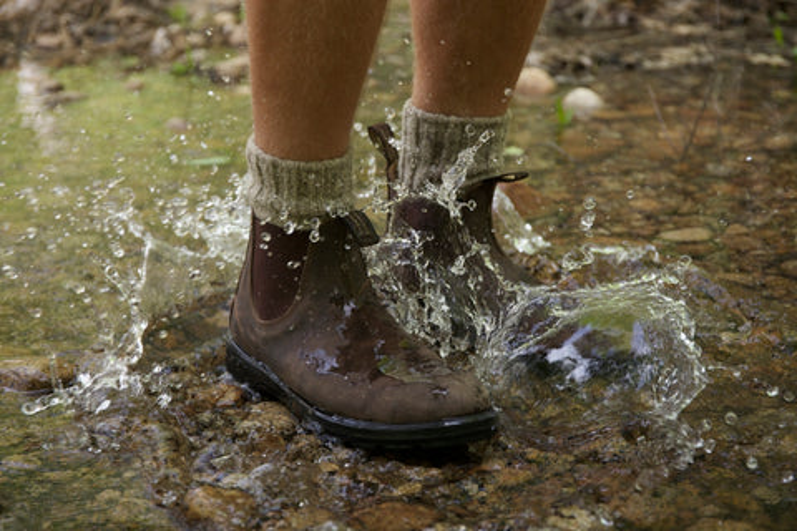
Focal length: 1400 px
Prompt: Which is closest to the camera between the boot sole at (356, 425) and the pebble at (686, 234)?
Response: boot sole

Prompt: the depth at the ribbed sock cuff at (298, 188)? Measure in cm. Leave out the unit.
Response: 122

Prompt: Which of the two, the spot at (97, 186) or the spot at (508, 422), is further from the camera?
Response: spot at (97, 186)

